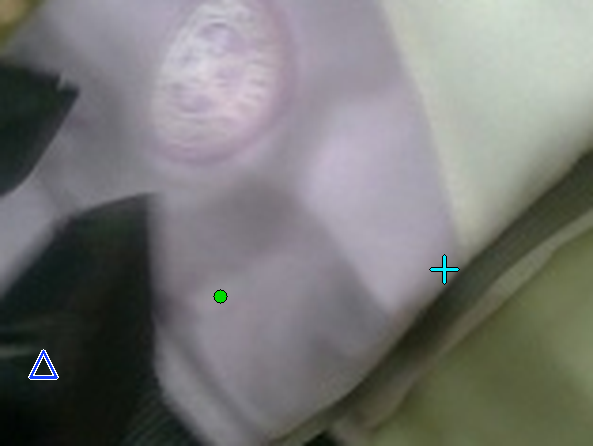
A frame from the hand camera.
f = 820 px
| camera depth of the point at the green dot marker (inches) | 4.5 |
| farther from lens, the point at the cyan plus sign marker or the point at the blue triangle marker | point at the cyan plus sign marker |
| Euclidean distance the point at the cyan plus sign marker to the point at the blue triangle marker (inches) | 2.1 |
